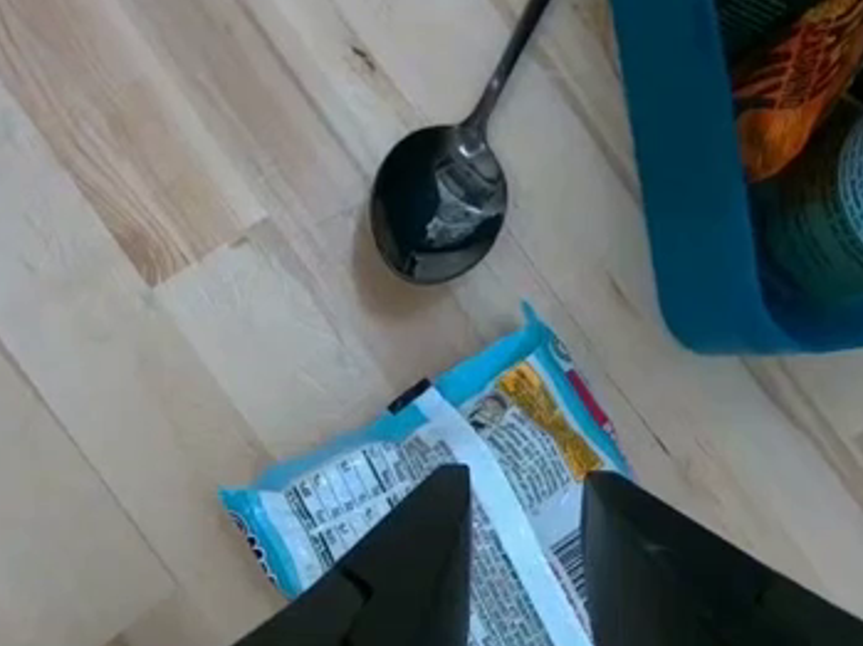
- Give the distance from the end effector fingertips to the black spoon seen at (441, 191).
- 6.2 in
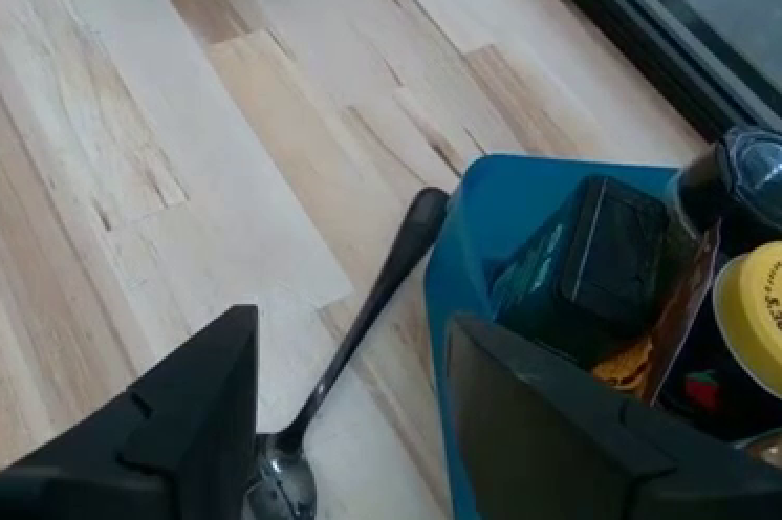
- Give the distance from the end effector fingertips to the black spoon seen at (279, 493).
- 5.6 in
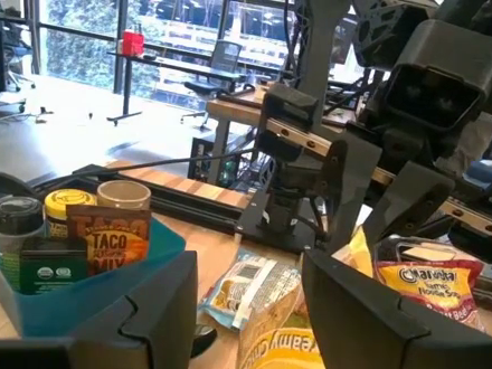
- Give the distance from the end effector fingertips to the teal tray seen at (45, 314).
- 10.9 in
